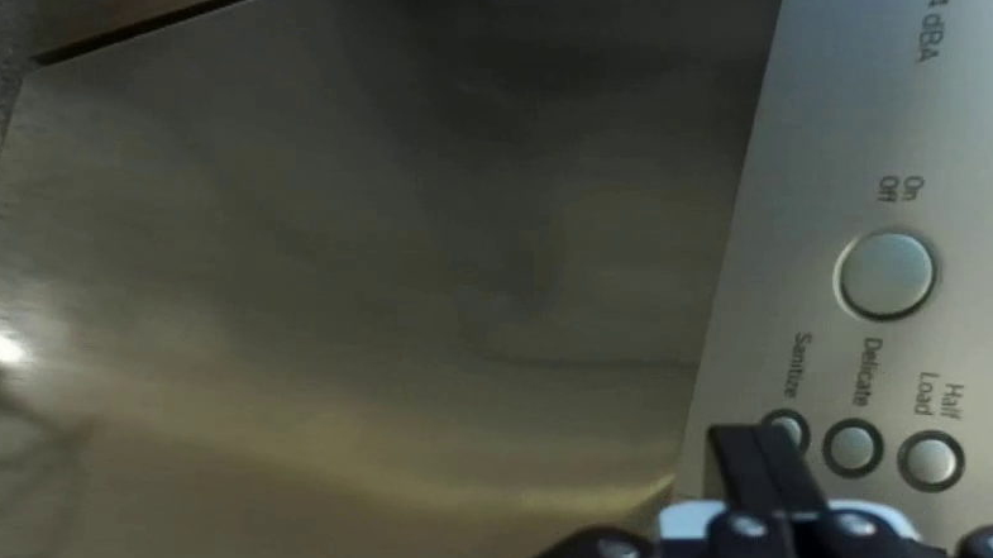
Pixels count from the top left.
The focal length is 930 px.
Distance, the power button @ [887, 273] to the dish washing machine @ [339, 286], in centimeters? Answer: 23.3
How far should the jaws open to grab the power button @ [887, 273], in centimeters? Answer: 2.2
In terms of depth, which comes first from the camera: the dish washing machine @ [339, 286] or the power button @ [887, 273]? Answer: power button
